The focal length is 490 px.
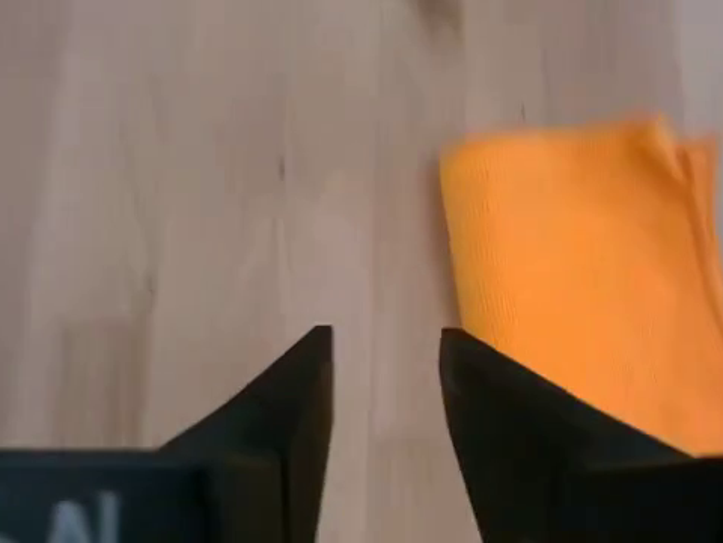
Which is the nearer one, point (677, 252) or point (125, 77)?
point (125, 77)

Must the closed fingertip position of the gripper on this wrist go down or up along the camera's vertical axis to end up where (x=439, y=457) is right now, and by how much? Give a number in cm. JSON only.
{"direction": "down", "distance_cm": 6.5}

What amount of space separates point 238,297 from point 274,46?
0.120 metres

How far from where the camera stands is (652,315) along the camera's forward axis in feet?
0.811

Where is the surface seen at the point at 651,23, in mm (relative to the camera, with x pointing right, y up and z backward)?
(175, 150, -301)

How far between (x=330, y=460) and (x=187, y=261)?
0.341 feet

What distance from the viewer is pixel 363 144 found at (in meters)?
0.236

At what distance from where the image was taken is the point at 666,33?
0.303 meters

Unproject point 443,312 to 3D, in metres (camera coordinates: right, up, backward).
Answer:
(0.038, -0.020, -0.233)

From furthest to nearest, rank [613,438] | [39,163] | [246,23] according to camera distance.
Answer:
1. [246,23]
2. [39,163]
3. [613,438]

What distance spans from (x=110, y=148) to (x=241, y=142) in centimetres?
5.5

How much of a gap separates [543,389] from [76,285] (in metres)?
0.183

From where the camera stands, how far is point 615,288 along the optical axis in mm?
245

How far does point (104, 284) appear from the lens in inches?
7.68

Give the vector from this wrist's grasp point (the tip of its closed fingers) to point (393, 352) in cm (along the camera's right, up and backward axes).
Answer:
(0.8, -1.8, -11.4)

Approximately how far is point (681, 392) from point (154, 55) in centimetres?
29.4

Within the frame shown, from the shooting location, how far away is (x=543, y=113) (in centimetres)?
26.8

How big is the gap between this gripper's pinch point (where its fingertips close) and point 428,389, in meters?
0.124

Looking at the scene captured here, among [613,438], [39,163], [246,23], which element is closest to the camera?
[613,438]

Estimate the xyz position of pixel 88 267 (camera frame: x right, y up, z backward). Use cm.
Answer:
(-11.1, 0.2, -19.4)

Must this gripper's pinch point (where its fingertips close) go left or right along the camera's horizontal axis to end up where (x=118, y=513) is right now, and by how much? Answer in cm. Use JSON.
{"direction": "left", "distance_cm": 2.4}

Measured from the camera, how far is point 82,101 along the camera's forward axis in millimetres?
203

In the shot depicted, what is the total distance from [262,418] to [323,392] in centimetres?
2.7

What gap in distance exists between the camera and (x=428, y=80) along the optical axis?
0.824ft

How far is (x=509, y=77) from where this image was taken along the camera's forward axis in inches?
10.45

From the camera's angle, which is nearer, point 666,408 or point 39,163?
point 39,163

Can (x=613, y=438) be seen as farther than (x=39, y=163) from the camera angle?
No
